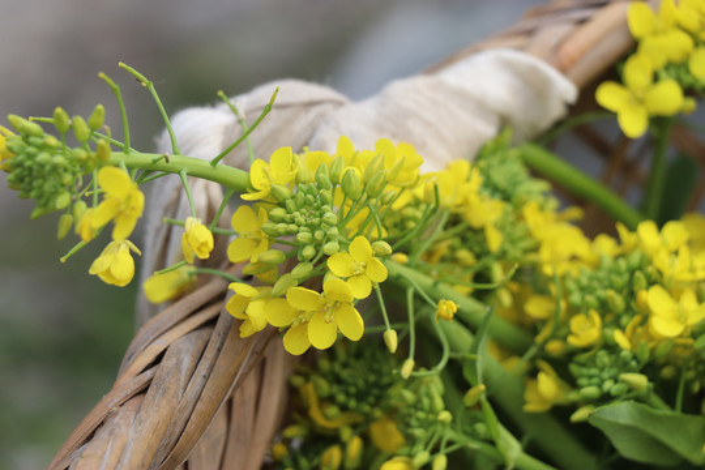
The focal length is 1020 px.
the green stem seen at (x=186, y=165) vs the green flower bud cluster seen at (x=357, y=379) nearer camera	green stem
the white cloth wrap seen at (x=330, y=116) depth (from camera) (cm)	21
the yellow flower seen at (x=640, y=97) width (cm)	2
